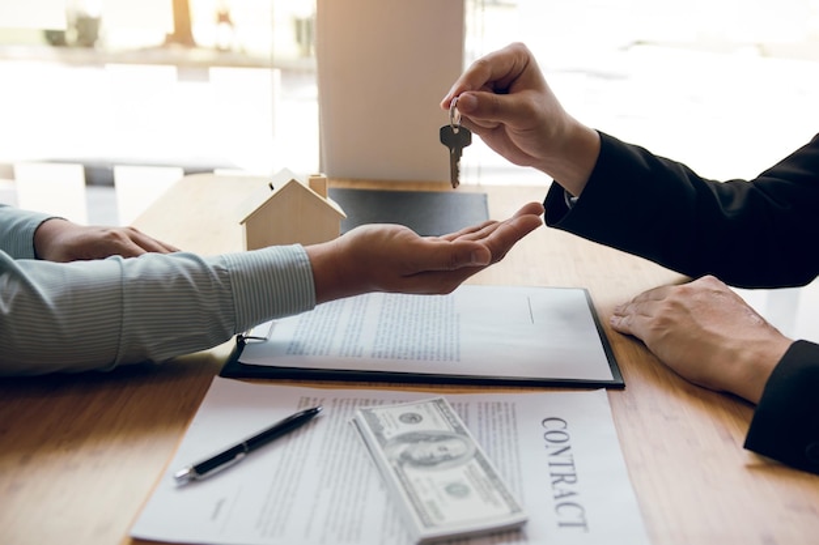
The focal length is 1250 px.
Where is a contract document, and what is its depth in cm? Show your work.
Pixel: (437, 340)
Endpoints: (237, 344), (602, 336)
Span in the image = sqrt((602 - 237)^2 + (344 - 336)^2) = 365 px
Actual span: about 30.9 cm
Depth = focal length * actual span / span in the image = 1250 * 30.9 / 365 = 105.8 cm
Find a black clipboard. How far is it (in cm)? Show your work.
Pixel: (416, 378)
Endpoints: (220, 374), (616, 370)
Span in the image = sqrt((616 - 220)^2 + (374 - 370)^2) = 396 px
Actual span: about 31.6 cm
Depth = focal length * actual span / span in the image = 1250 * 31.6 / 396 = 99.7 cm
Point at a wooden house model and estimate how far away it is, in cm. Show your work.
Pixel: (292, 213)
Endpoints: (242, 224), (336, 204)
Span in the image = sqrt((336 - 242)^2 + (224 - 204)^2) = 96 px
Actual span: about 9.4 cm
Depth = focal length * actual span / span in the image = 1250 * 9.4 / 96 = 122.4 cm
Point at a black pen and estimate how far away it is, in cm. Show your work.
Pixel: (242, 447)
Endpoints: (177, 482), (321, 408)
Span in the image = sqrt((321 - 177)^2 + (482 - 408)^2) = 162 px
Actual span: about 11.4 cm
Depth = focal length * actual span / span in the image = 1250 * 11.4 / 162 = 88.0 cm
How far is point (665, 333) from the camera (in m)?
1.048
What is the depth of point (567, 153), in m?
1.186
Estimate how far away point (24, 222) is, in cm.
118.4
